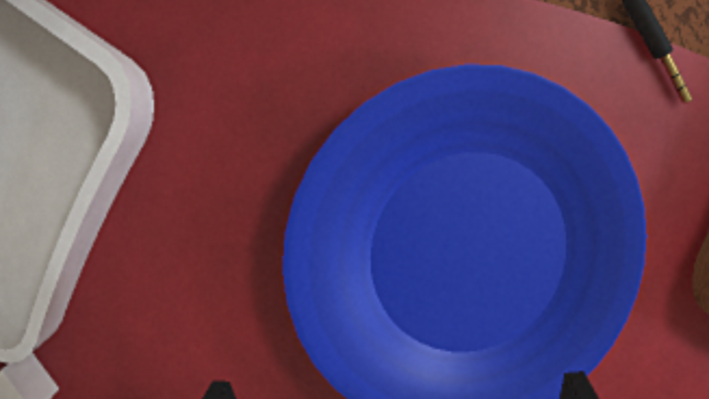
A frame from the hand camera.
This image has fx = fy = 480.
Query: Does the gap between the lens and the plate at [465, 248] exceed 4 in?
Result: Yes.
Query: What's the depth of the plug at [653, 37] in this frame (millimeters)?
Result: 197
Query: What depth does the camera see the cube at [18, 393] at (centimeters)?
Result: 17.9
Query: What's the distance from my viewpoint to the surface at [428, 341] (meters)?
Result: 0.215
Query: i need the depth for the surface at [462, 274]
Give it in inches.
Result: 8.3
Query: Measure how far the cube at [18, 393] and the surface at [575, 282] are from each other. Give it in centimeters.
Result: 28.3
